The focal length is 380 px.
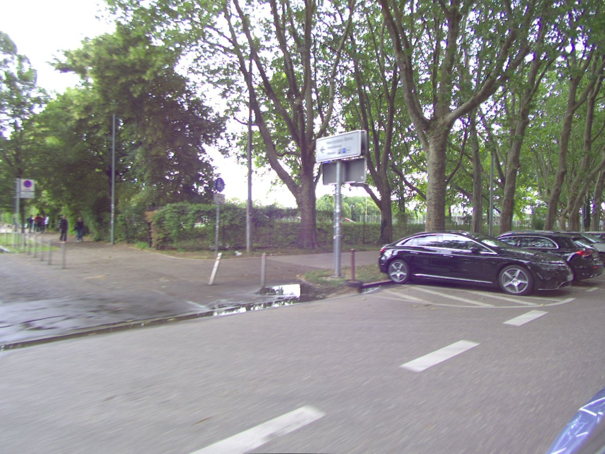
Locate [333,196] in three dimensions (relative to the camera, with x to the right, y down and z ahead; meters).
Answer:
(2.14, -2.04, 26.32)

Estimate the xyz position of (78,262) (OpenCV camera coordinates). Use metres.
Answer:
(-8.22, 1.25, 13.55)

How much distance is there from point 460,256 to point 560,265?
6.92 ft

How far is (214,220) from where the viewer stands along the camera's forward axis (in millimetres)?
17293

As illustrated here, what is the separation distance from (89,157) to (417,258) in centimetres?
2284

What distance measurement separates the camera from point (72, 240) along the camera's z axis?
81.6ft

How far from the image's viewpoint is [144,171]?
1936 cm

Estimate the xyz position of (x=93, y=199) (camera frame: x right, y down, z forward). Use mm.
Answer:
(-14669, -1847, 25875)

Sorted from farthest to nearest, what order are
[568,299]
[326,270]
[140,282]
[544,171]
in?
[544,171] → [326,270] → [140,282] → [568,299]

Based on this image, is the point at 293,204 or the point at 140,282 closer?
the point at 140,282

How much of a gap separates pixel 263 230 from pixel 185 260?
5.38 m

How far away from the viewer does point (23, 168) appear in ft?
69.9

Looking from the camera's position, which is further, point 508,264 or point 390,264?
point 390,264

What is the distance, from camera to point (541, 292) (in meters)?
9.06

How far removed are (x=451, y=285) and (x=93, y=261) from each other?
12.2 metres

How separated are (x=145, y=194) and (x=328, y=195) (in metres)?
12.4

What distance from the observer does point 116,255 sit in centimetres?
1558

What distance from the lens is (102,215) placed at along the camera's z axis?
25809 mm

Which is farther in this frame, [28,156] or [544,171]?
[544,171]

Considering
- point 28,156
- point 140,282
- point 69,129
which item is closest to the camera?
point 140,282

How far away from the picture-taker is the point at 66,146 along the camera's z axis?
22.2m

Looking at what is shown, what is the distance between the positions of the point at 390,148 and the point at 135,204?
64.5ft

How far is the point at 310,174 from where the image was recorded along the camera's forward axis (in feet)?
63.9
